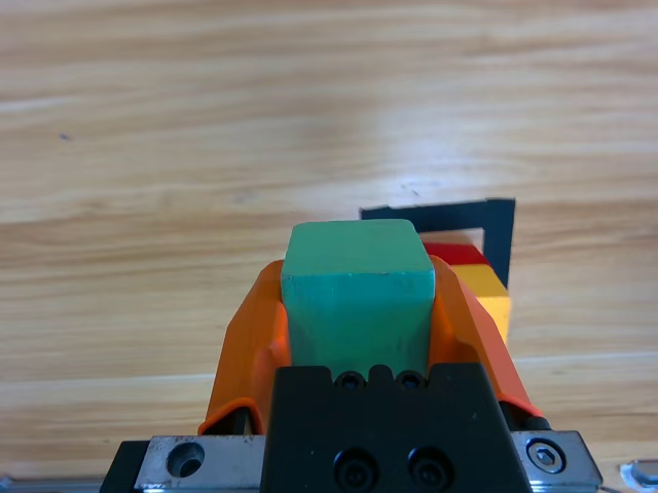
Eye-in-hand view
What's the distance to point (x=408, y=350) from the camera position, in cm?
11.9 cm, roughly.

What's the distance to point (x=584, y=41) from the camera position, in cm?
22.8 cm, roughly.

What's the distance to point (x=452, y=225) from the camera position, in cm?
27.4 cm, roughly.

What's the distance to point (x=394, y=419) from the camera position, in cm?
6.9 cm, roughly.

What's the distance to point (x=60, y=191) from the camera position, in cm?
27.6 cm, roughly.

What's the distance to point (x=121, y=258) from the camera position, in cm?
29.3 cm, roughly.

